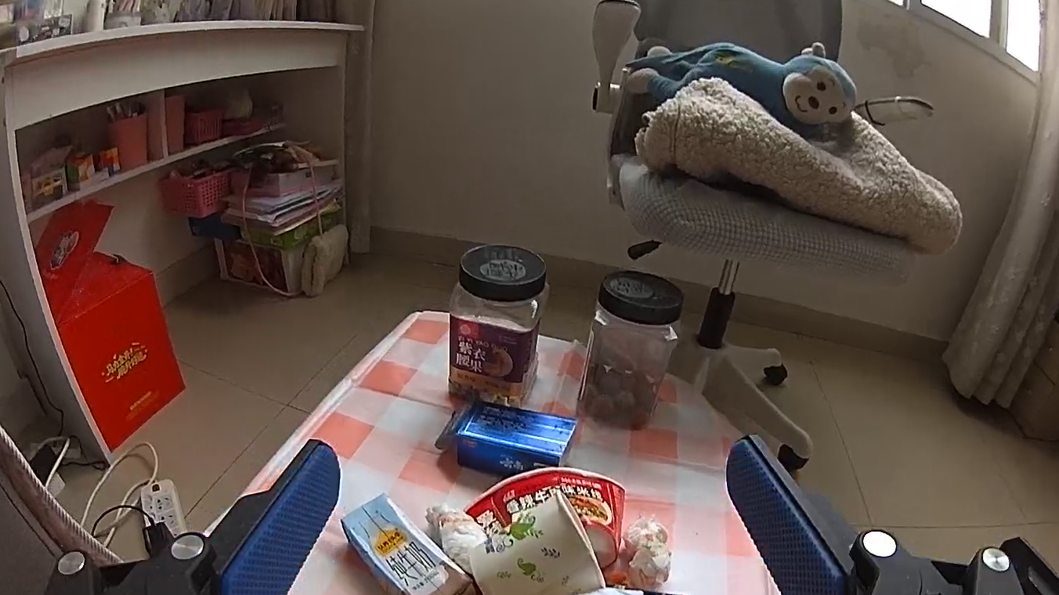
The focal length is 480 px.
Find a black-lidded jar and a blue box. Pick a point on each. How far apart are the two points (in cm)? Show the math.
Black-lidded jar: pixel (502, 282), depth ≈ 48.6 cm
Blue box: pixel (502, 441), depth ≈ 45.5 cm
Offset in the image plane ≈ 15.5 cm
Depth offset = 48.6 - 45.5 = 3.1 cm
Straight-line distance = √(offset in the image plane² + depth offset²) = √(15.5² + 3.1²) = 15.8 cm
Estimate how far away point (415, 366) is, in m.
0.615
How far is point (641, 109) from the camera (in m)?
0.803
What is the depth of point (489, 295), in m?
0.491
